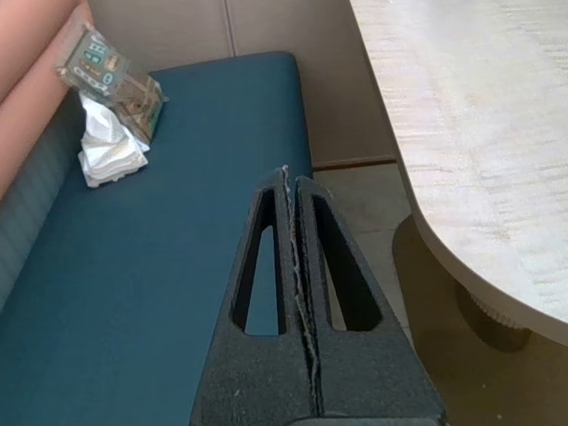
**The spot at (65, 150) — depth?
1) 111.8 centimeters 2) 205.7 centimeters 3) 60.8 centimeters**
1) 111.8 centimeters

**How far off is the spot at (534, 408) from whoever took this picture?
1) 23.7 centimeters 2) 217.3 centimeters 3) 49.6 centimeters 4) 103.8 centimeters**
4) 103.8 centimeters

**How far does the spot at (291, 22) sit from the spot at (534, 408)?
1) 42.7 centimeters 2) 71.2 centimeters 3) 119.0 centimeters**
3) 119.0 centimeters

